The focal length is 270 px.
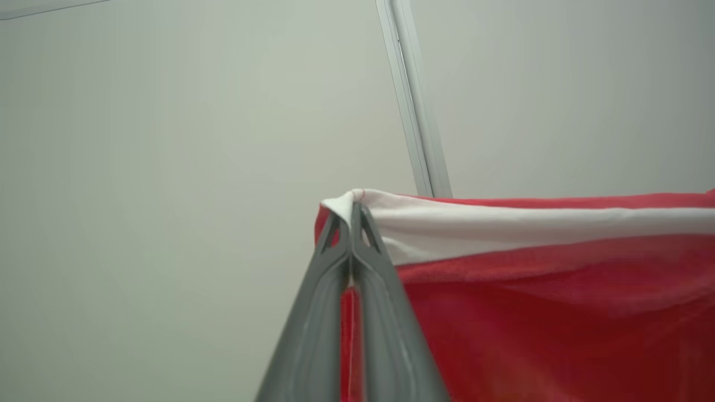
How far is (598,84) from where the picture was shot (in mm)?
581

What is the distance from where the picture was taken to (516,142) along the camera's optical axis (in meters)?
0.566

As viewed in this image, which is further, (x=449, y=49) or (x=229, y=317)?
(x=449, y=49)

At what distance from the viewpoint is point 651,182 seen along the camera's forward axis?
0.583 m

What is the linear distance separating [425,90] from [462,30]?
0.158 metres

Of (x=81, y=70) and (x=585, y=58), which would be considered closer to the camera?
(x=81, y=70)

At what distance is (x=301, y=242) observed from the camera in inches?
20.47

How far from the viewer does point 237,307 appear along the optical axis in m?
0.497

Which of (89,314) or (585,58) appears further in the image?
(585,58)

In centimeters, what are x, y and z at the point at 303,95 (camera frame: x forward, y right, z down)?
(53.8, -10.4, -19.5)

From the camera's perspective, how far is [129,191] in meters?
0.498

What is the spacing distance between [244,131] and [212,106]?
0.080 m

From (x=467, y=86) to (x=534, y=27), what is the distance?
212mm

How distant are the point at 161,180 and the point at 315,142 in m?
0.299

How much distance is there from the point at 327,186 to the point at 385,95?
0.219 meters

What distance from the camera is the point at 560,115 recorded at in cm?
57.4

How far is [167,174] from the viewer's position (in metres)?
0.507

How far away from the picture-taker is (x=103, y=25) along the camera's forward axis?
0.509 meters

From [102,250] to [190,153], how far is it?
0.239m

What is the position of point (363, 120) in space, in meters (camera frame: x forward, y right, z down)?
(0.546, 0.015, -0.147)

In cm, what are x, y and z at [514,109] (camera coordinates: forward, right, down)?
(56.7, 33.5, -17.8)
